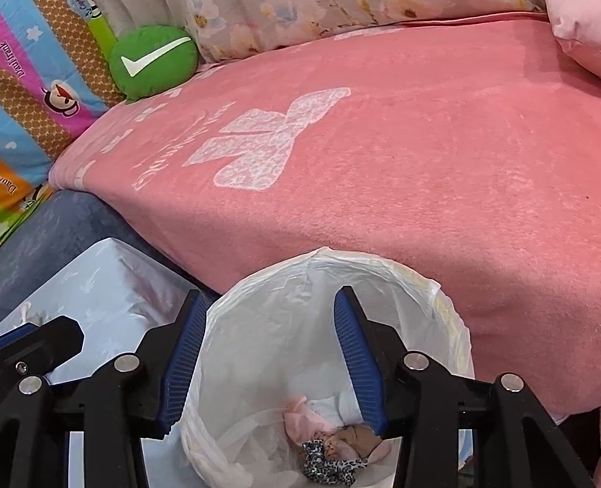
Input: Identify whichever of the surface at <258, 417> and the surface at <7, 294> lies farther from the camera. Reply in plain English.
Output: Comparing the surface at <258, 417> with the surface at <7, 294>, the object at greater depth is the surface at <7, 294>.
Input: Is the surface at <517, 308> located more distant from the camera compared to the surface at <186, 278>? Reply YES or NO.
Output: NO
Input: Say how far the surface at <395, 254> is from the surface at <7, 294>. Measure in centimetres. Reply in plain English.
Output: Going straight from the surface at <395, 254> to the surface at <7, 294> covers 85.3 cm.
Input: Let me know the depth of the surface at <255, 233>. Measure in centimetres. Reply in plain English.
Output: Looking through the camera, the surface at <255, 233> is about 39.7 cm away.
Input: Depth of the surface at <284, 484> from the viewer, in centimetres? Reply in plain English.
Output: The depth of the surface at <284, 484> is 24.3 cm.
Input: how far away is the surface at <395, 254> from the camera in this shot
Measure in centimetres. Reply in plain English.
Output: The camera sees the surface at <395, 254> at a depth of 29.8 cm.
